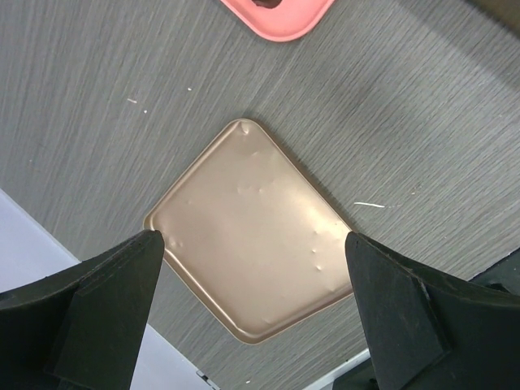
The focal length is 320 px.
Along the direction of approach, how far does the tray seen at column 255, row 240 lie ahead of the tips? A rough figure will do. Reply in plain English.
9 centimeters or so.
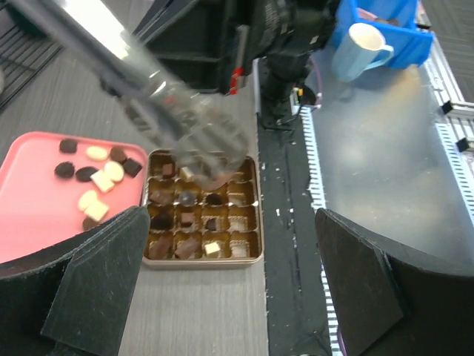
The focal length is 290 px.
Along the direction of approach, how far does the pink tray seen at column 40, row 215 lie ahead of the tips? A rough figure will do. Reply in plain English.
16 centimeters or so.
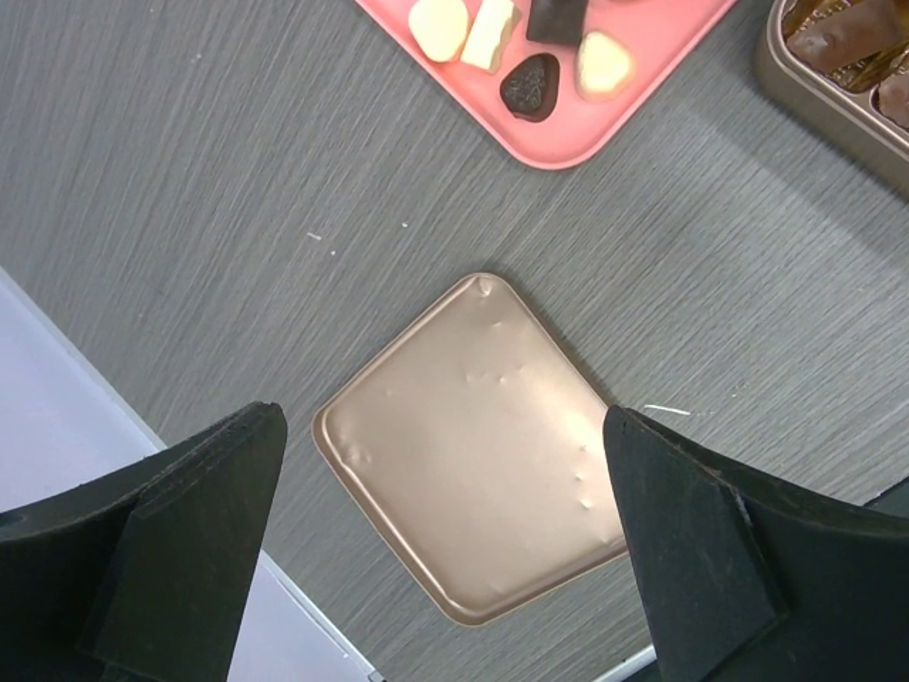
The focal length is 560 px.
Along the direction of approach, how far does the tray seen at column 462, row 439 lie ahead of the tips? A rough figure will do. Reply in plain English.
10 centimeters or so.
